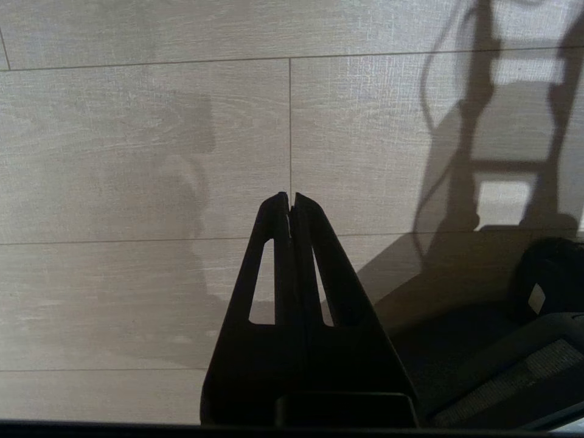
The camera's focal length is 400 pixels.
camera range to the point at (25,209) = 0.43 meters
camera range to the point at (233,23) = 0.38 meters
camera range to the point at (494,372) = 0.32 meters
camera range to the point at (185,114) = 0.41 meters
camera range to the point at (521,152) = 0.45 meters
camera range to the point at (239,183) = 0.44 meters
